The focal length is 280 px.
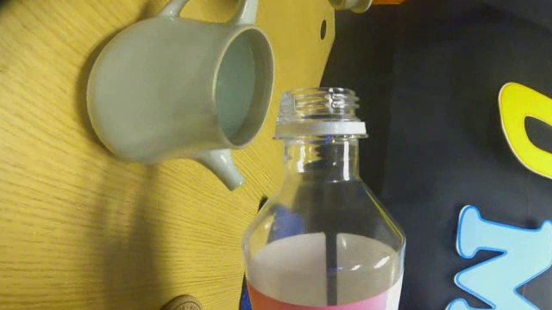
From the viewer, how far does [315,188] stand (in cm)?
8.4

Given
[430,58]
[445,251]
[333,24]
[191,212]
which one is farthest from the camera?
[333,24]

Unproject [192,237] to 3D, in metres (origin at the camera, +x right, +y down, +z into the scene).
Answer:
(-0.075, 0.077, 0.223)

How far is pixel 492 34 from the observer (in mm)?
659

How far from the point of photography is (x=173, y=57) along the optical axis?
10.1cm

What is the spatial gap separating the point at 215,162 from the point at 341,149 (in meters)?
0.080

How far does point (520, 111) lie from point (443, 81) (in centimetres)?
23.9

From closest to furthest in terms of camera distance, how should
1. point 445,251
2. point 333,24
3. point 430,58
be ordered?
1. point 445,251
2. point 430,58
3. point 333,24

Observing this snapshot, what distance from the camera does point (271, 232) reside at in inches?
3.15

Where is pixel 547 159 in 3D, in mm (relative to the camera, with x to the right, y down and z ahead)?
(674, -39, 447)

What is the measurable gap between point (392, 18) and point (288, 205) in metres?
0.948

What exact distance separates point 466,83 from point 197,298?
78.8 cm

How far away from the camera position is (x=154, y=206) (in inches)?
7.02

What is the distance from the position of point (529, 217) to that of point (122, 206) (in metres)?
0.721

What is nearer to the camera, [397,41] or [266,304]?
[266,304]

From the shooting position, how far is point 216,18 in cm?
21.0

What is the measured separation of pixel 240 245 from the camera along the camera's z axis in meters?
0.321

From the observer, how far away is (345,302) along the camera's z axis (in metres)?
0.064

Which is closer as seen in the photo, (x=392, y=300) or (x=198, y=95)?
(x=392, y=300)

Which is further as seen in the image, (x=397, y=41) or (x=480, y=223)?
(x=397, y=41)

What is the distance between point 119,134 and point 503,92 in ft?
2.727

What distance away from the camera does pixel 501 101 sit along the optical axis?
54.2 centimetres

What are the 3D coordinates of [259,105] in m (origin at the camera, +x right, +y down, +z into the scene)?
(-0.010, -0.031, 0.151)
